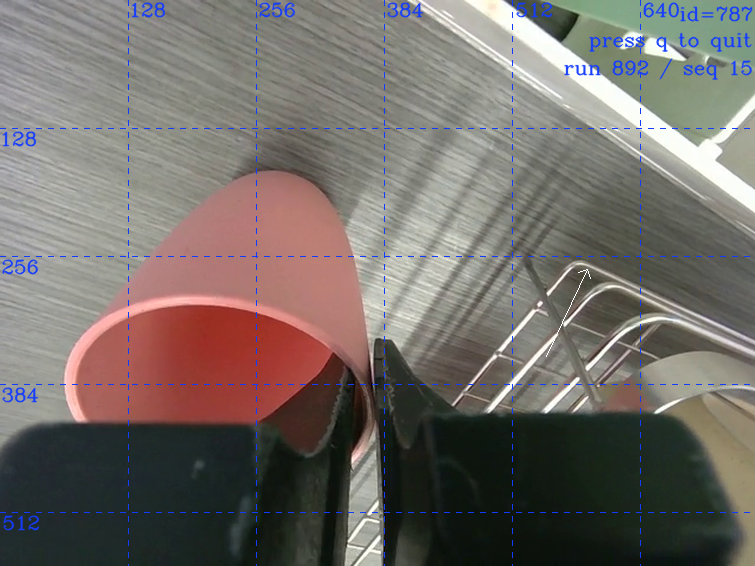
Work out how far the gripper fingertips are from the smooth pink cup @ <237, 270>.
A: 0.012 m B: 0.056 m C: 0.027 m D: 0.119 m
B
